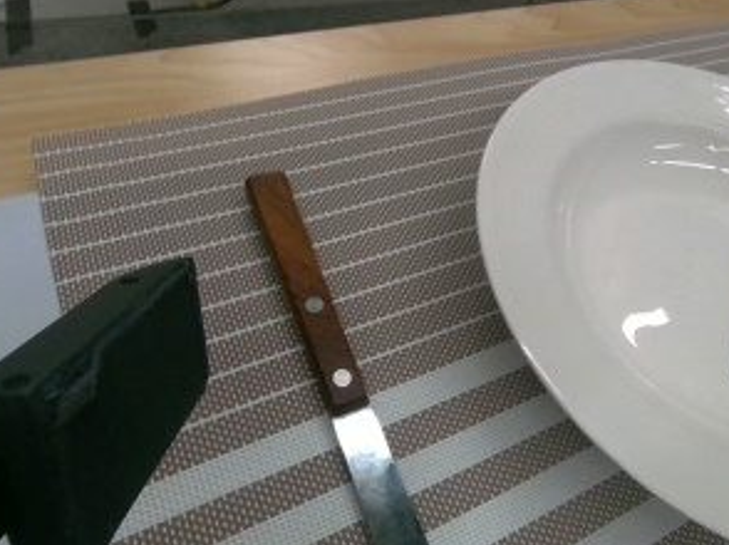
To pick up the knife handle at (x=271, y=194), how wide is it across?
=> I'd say 1.4 cm.
Please compare the placemat and the plate and say which is nearer to the camera.
=> It's the placemat.
